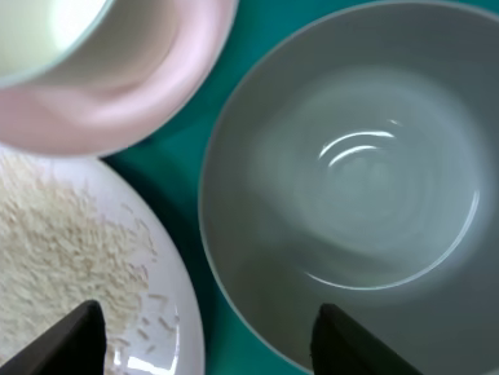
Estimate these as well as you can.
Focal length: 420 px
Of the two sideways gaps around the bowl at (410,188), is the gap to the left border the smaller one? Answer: No
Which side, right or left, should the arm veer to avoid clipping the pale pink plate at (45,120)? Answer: Right
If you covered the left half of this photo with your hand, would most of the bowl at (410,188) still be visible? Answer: Yes
